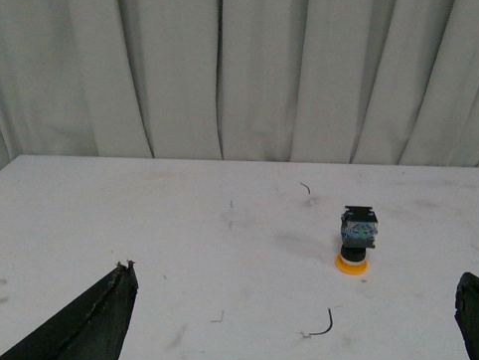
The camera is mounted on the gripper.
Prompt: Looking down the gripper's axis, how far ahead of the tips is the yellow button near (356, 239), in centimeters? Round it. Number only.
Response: 28

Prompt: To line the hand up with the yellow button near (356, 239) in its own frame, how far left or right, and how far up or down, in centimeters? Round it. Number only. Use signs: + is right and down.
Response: (10, 20)

